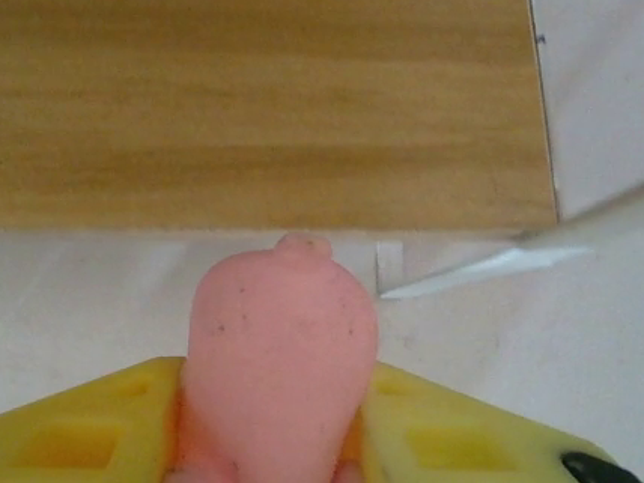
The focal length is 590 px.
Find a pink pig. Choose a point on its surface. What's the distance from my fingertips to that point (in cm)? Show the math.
Where the fingertips would meet: pixel (264, 387), depth ≈ 9.4 cm
Pink pig: pixel (277, 370), depth ≈ 7.6 cm
Forward = object depth − fingertip depth = 7.6 − 9.4 = -1.8 cm
Right of the fingertips ≈ 0.1 cm
Down from the fingertips ≈ -0.9 cm
Distance = √(forward² + right² + down²) = √((-1.8)² + 0.1² + (-0.9)²) = 2.0 cm
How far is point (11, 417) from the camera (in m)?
0.071
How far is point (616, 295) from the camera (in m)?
0.263
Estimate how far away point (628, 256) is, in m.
0.268
